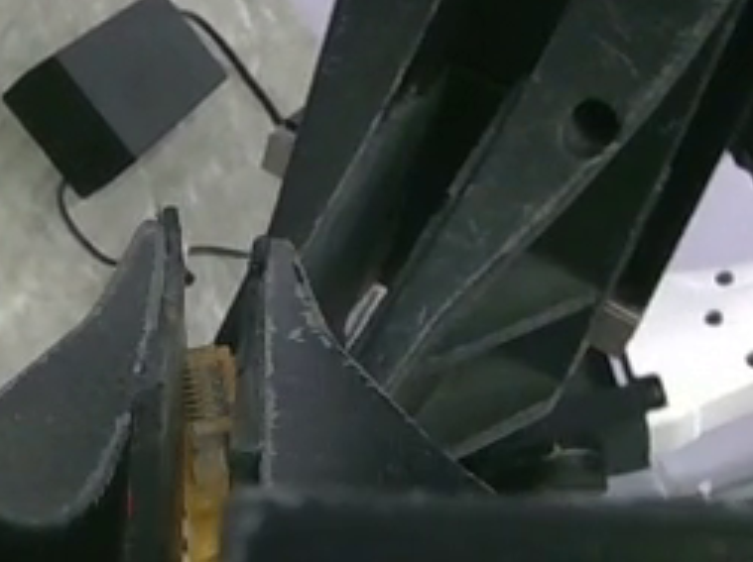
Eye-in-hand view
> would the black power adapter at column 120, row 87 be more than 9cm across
no
